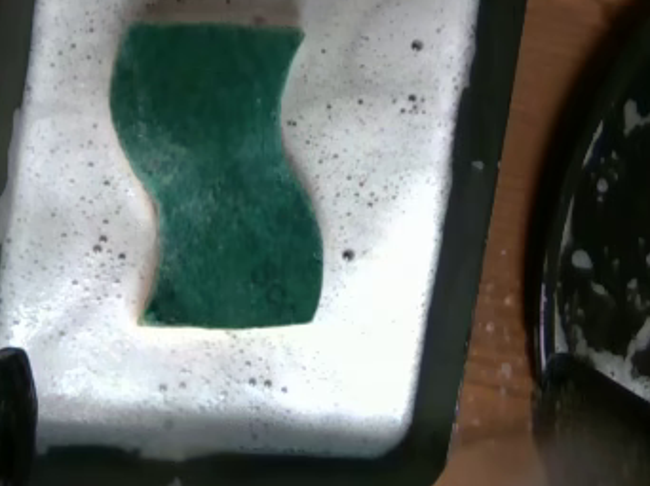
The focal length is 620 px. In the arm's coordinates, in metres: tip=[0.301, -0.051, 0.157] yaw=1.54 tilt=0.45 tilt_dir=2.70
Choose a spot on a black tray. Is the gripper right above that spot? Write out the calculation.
Black tray: at (474, 166)
Going straight down, the gripper lands at: (212, 239)
Error right in the image ~ 0.110 m
Error up in the image ~ 0.027 m
Image right, in the arm's axes = (cos(yaw), sin(yaw)) = (cos(1.54), sin(1.54)) = (0.031, 1.000)
Image up, in the arm's axes = (-sin(yaw), cos(yaw)) = (-1.000, 0.031)
Move = error right * image right + error up * image up = 0.110 * (0.031, 1.000) + 0.027 * (-1.000, 0.031) = (-0.024, 0.111) m
Goal = tip + move = (0.301, -0.051) + (-0.024, 0.111) = (0.277, 0.060) m
Length of the move = sqrt((-0.024)**2 + 0.111**2) = 0.114 m
Lined up (within 0.02 m)? 0.114 >= 0.02, so no
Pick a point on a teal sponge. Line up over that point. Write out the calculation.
Teal sponge: at (219, 175)
Going straight down, the gripper lands at: (212, 239)
Error right in the image ~ 0.002 m
Error up in the image ~ 0.024 m
Image right, in the arm's axes = (cos(yaw), sin(yaw)) = (cos(1.54), sin(1.54)) = (0.031, 1.000)
Image up, in the arm's axes = (-sin(yaw), cos(yaw)) = (-1.000, 0.031)
Move = error right * image right + error up * image up = 0.002 * (0.031, 1.000) + 0.024 * (-1.000, 0.031) = (-0.024, 0.003) m
Goal = tip + move = (0.301, -0.051) + (-0.024, 0.003) = (0.277, -0.048) m
Length of the move = sqrt((-0.024)**2 + 0.003**2) = 0.024 m
Already lined up (within 0.02 m)? 0.024 >= 0.02, so no
